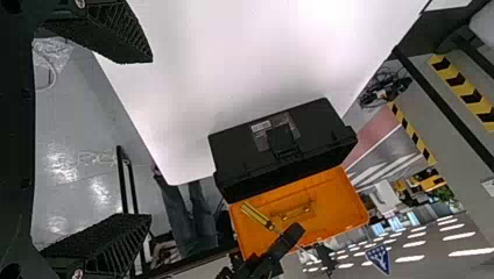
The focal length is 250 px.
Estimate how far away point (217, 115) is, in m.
0.586
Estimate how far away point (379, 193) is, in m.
9.244
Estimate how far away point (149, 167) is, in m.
2.282
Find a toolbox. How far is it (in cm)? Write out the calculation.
Location: (318, 201)
Endpoints: (238, 235), (356, 194)
Apparent span = √((356 − 238)² + (235 − 194)²) = 125 px
Physical span ≈ 35.9 cm
Depth = focal length × physical span / apparent span = 250 × 35.9 / 125 = 71.8 cm
